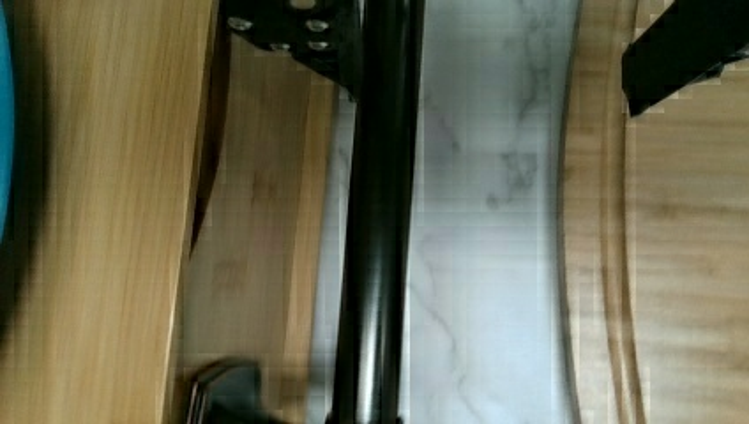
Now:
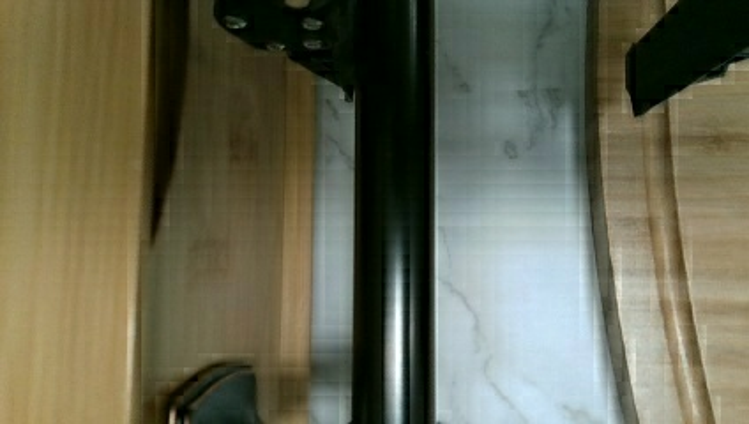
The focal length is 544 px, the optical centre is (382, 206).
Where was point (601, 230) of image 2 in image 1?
[562, 275]
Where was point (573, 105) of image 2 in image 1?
[546, 169]
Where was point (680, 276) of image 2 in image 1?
[627, 320]
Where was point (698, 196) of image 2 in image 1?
[645, 254]
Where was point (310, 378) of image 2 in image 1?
[306, 380]
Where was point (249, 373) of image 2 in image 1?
[255, 370]
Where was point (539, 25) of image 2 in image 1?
[523, 97]
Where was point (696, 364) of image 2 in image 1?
[636, 394]
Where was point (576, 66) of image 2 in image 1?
[553, 134]
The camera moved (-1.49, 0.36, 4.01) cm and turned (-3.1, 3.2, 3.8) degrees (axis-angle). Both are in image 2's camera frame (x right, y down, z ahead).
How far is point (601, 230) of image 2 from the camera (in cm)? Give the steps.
Match in image 1: (562, 275)
Lens distortion: small
Without the rotation = (562, 275) rotated by (3.1, -3.2, -3.8) degrees = (531, 234)
Shift in x = 531 - 601 = -70 px
Pixels from centre = 531 - 382 = 149 px
Depth = (focal length * move right - pixels from centre * move ahead) / shift = (544 * (-1.49) - 149 * 4.01) / (-70) = (-810.56 - 597.49) / (-70) = -1408.05 / (-70) = 20.1 cm
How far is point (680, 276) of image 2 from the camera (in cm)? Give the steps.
Match in image 1: (627, 320)
Lens distortion: small
Without the rotation = (627, 320) rotated by (3.1, -3.2, -3.8) degrees = (595, 272)
Shift in x = 595 - 680 = -85 px
Pixels from centre = 595 - 382 = 213 px
Depth = (focal length * move right - pixels from centre * move ahead) / shift = (544 * (-1.49) - 213 * 4.01) / (-85) = (-810.56 - 854.13) / (-85) = -1664.69 / (-85) = 19.6 cm
